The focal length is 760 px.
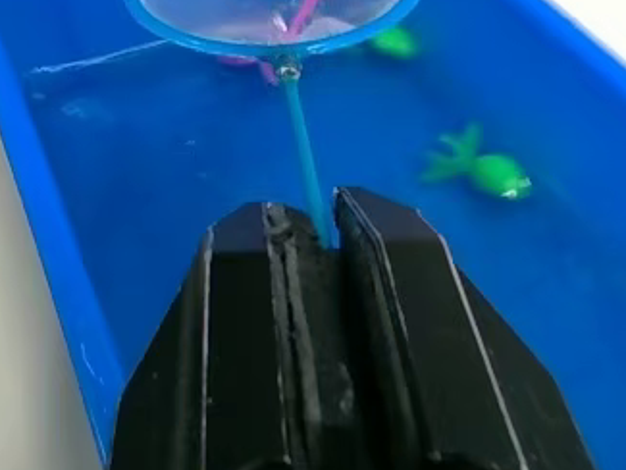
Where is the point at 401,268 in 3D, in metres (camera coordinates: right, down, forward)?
(0.008, 0.003, 0.071)

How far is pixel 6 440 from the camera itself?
23.3cm

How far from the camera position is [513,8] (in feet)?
0.82

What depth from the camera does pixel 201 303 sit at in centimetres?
6.9

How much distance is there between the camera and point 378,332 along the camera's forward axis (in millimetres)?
66

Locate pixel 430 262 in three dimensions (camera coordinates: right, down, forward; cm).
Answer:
(1.1, 0.3, 7.3)

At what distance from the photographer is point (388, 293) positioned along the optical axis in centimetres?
6.8

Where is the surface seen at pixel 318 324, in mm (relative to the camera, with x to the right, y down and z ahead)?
(0, 8, 69)

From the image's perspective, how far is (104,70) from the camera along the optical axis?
30.5cm

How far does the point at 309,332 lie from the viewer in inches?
2.69

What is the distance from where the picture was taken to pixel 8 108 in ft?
0.75

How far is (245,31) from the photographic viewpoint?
0.608 ft
